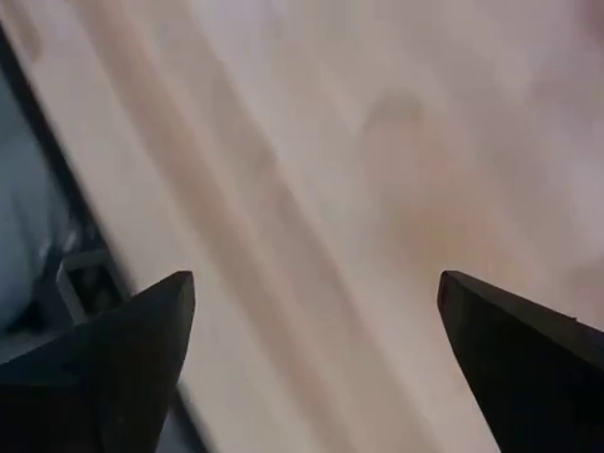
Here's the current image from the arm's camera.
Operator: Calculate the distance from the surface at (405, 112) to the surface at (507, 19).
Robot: Approx. 0.07 meters
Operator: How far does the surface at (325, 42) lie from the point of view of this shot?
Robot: Approx. 0.25 meters
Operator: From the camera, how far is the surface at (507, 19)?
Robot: Approx. 0.22 meters
